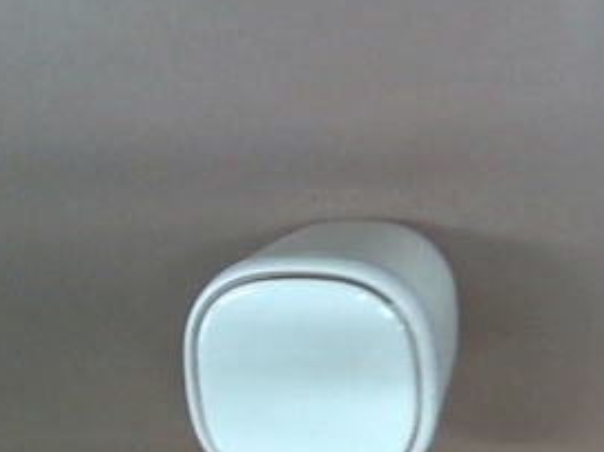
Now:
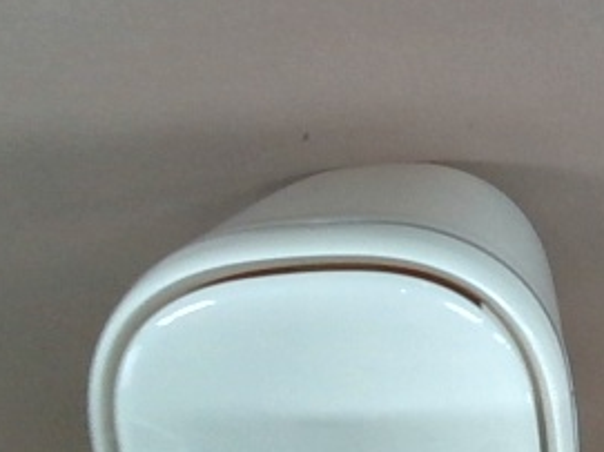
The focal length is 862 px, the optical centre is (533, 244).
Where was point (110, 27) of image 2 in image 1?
[207, 127]
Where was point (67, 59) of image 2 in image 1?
[180, 143]
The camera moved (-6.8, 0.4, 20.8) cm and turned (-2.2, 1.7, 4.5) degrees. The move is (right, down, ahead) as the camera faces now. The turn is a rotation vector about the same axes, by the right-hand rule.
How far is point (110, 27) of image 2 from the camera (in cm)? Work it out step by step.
Match in image 1: (207, 127)
Lens distortion: small
With the camera's turn undone = (207, 127) rotated by (2.2, -1.7, -4.5) degrees = (166, 119)
Parallax in y = 119 − 27 = 92 px
Pixels from centre = 119 − 244 = -125 px
Depth = (focal length × move down − pixels from centre × move ahead) / parallax = (862 × 0.4 − (-125) × 20.8) / 92 = (344.8 − (-2600)) / 92 = 2944.8 / 92 = 32.0 cm
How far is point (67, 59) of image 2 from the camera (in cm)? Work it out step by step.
Match in image 1: (180, 143)
Lens distortion: small
With the camera's turn undone = (180, 143) rotated by (2.2, -1.7, -4.5) degrees = (140, 137)
Parallax in y = 137 − 59 = 78 px
Pixels from centre = 137 − 244 = -107 px
Depth = (focal length × move down − pixels from centre × move ahead) / parallax = (862 × 0.4 − (-107) × 20.8) / 78 = (344.8 − (-2225.6)) / 78 = 2570.4 / 78 = 33.0 cm
